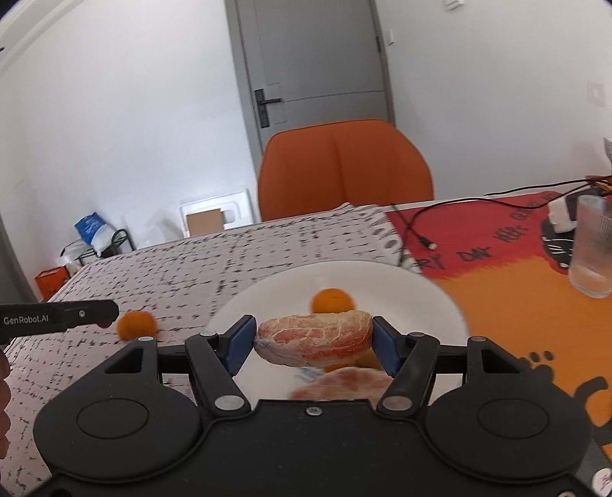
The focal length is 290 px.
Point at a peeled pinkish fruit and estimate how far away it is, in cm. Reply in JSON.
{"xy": [317, 340], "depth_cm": 11.4}
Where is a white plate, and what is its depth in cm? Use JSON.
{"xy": [396, 294], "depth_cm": 24.5}
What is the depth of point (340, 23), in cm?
127.3
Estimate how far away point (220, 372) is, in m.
0.069
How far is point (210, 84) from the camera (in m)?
1.385
